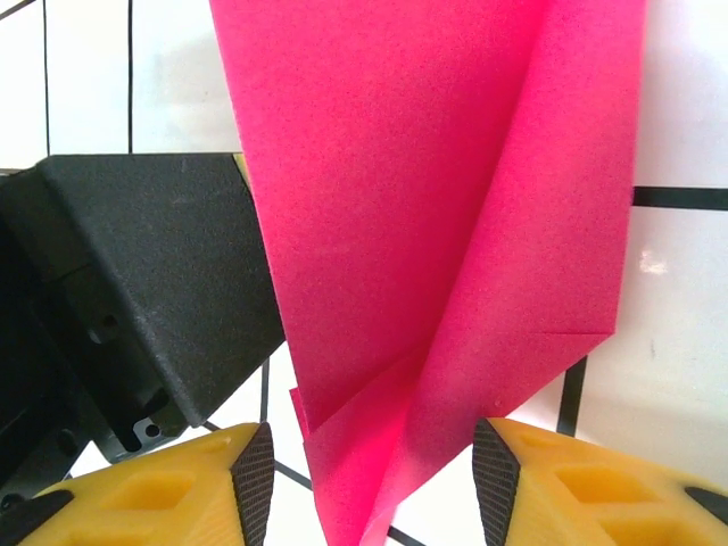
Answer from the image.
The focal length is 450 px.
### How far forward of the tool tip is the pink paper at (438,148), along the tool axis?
2.2 cm

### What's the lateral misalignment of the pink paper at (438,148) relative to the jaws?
right 1.3 cm

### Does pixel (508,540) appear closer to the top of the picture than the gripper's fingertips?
no

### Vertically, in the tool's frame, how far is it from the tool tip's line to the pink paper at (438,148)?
up 5.6 cm

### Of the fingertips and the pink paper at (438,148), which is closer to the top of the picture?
the pink paper at (438,148)

